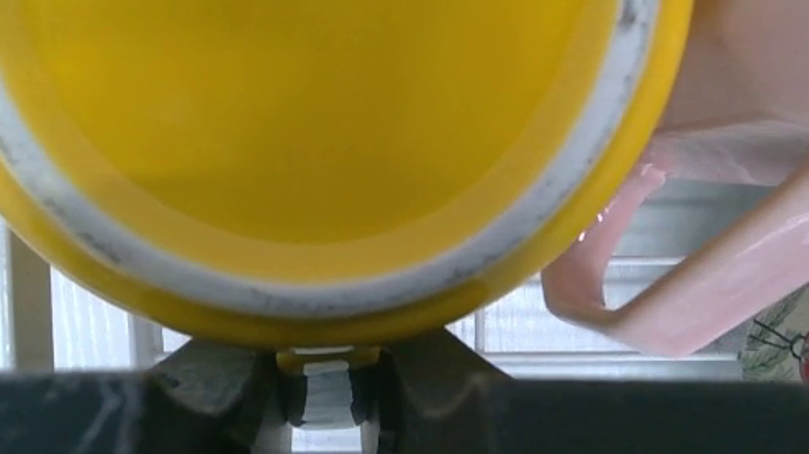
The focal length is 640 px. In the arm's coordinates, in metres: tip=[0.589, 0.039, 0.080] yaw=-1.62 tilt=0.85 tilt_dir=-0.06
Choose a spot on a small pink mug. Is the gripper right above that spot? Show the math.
Small pink mug: pixel (762, 110)
Spot straight below the gripper: (330, 263)
Offset right in the picture ≈ 0.055 m
Offset up in the picture ≈ 0.031 m
Picture right, in the arm's axes = (cos(yaw), sin(yaw)) = (cos(-1.62), sin(-1.62)) = (-0.049, -0.999)
Picture up, in the arm's axes = (-sin(yaw), cos(yaw)) = (0.999, -0.049)
Move = offset right × picture right + offset up × picture up = 0.055 × (-0.049, -0.999) + 0.031 × (0.999, -0.049) = (0.028, -0.056) m
New position = tip + move = (0.589, 0.039) + (0.028, -0.056) = (0.617, -0.017) m
Length of the move = √(0.028² + (-0.056)²) = 0.063 m
Lined up (within 0.02 m)? 0.063 ≥ 0.02, so no
